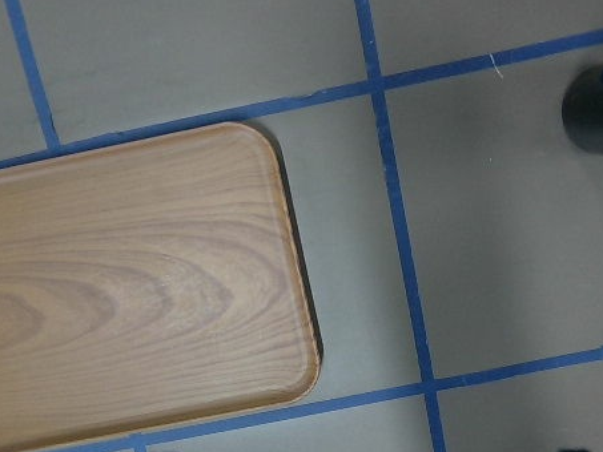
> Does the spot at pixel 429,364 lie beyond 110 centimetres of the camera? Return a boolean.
false
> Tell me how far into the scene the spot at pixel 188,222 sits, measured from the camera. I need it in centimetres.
46.8
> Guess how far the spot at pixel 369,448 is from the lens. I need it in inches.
19.6
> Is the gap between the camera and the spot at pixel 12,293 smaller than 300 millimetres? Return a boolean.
false
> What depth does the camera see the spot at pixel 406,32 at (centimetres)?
44.1
